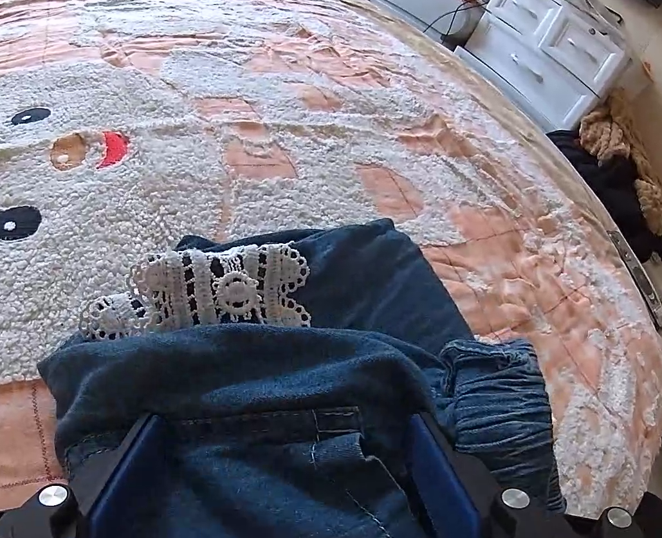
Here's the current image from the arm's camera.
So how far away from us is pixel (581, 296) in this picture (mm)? Maybe 307 millimetres.
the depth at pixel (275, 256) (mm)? Roughly 149 millimetres from the viewpoint.
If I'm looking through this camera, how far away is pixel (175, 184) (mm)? The camera is 203 millimetres from pixel (175, 184).
